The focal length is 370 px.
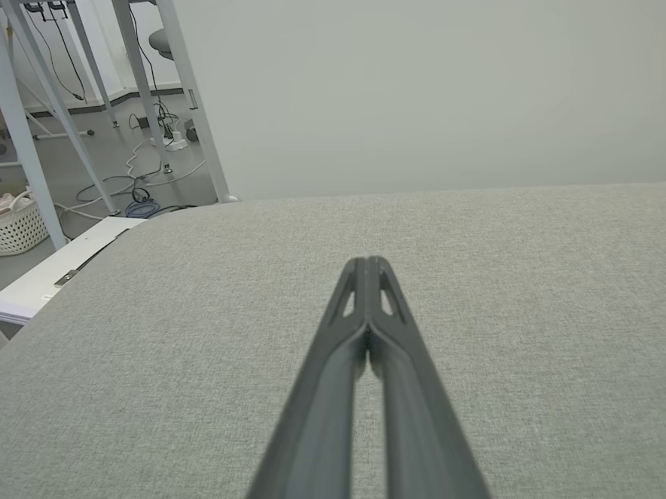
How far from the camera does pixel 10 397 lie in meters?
0.281

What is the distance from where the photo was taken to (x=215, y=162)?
74.8cm

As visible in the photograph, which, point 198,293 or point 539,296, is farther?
point 198,293

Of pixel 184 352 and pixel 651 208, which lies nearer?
pixel 184 352

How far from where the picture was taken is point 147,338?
12.07 inches

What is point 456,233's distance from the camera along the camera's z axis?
1.186ft

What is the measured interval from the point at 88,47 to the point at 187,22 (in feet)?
6.945

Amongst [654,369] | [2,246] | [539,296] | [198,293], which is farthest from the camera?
[2,246]

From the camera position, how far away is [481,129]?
62.6cm

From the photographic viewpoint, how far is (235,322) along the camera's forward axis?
0.304 meters

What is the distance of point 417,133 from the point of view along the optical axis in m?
0.648

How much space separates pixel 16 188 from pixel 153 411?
1436 millimetres

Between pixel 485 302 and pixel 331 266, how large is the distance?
0.138m

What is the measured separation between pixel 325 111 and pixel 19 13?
1051mm

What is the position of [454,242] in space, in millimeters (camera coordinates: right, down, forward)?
(118, -7, 348)

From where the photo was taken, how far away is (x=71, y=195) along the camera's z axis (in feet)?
5.145

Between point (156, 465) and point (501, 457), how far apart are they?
0.661ft

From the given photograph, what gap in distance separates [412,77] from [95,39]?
106.88 inches

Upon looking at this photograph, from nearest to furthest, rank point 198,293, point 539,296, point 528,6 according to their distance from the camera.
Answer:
1. point 539,296
2. point 198,293
3. point 528,6

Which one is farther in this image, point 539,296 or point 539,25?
point 539,25

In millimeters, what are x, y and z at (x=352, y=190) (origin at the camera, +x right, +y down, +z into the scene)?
(41, -121, 732)

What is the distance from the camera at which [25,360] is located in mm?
314

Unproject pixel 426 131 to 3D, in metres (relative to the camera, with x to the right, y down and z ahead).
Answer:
(0.167, -0.213, 0.643)
